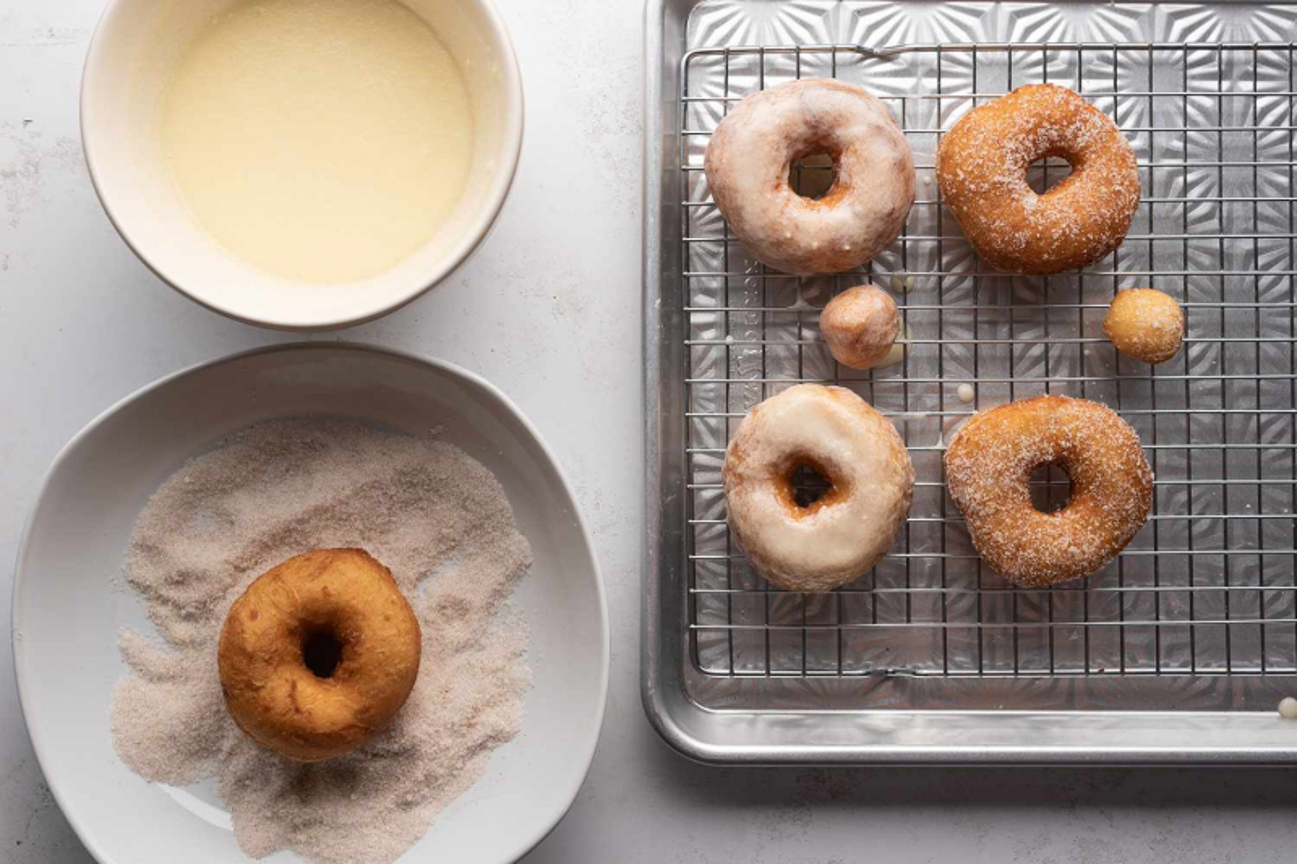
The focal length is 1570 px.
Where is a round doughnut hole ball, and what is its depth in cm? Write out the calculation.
Location: (1145, 325)
Endpoints: (1109, 307), (1182, 342)
Apparent span = √((1182 − 1109)² + (342 − 307)²) = 81 px
Actual span ≈ 3.3 cm
Distance from the camera = focal length × actual span ÷ apparent span = 1570 × 3.3 ÷ 81 = 64.0 cm
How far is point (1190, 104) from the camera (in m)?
0.673
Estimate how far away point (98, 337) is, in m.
0.670
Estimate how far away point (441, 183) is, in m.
0.619
